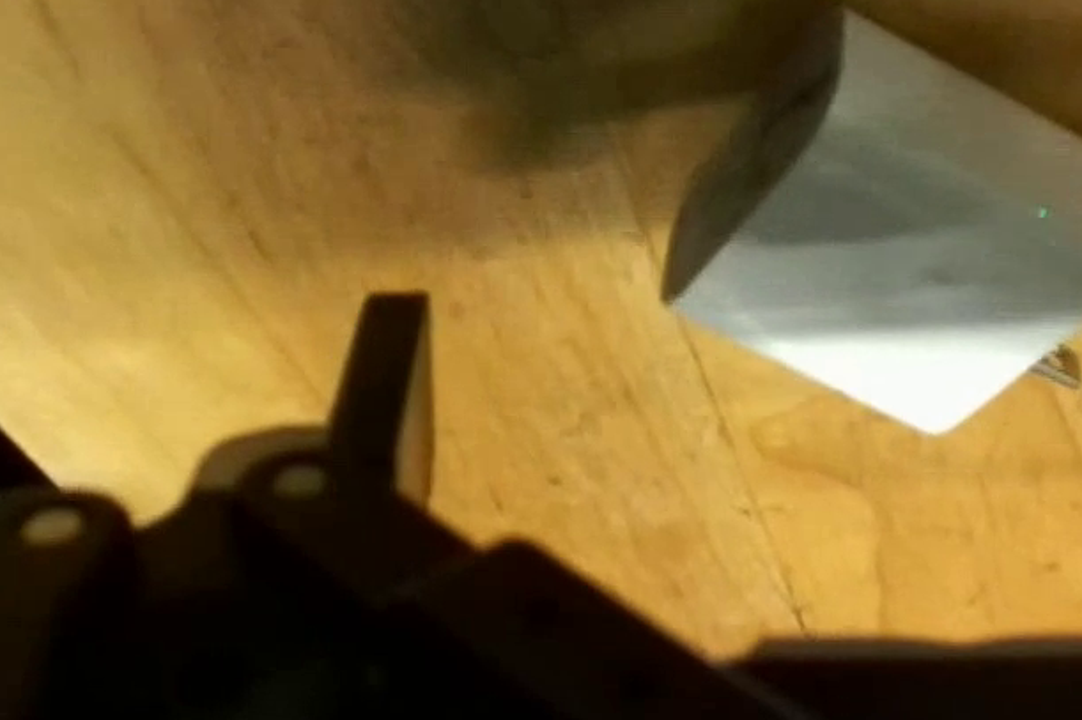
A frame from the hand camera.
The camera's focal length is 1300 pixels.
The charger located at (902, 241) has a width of 5cm.
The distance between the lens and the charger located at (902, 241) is 15cm.
